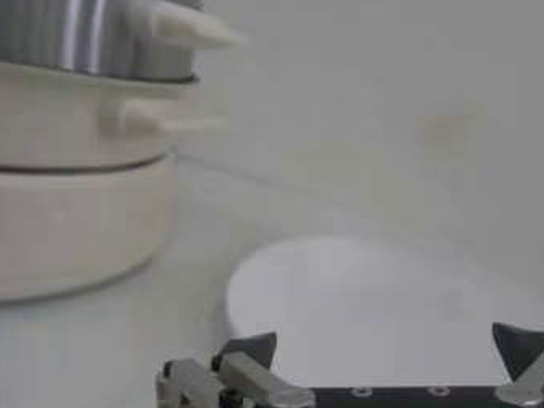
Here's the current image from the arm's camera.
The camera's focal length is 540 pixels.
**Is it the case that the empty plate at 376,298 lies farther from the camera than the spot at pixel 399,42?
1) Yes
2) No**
2)

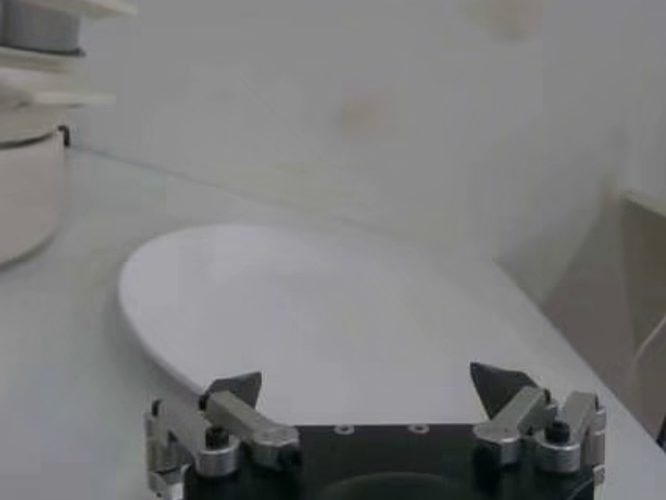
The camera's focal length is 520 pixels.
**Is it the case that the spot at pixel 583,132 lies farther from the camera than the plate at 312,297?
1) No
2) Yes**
2)

